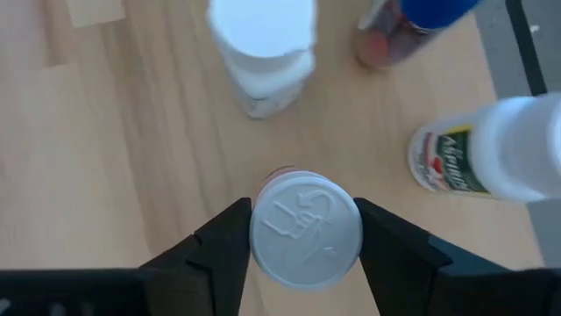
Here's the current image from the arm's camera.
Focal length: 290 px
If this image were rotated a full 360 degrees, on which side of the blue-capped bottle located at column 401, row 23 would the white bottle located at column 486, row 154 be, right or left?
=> right
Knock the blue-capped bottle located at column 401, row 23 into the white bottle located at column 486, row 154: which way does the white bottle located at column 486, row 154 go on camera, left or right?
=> right
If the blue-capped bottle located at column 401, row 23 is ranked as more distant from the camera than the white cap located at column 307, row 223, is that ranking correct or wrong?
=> correct
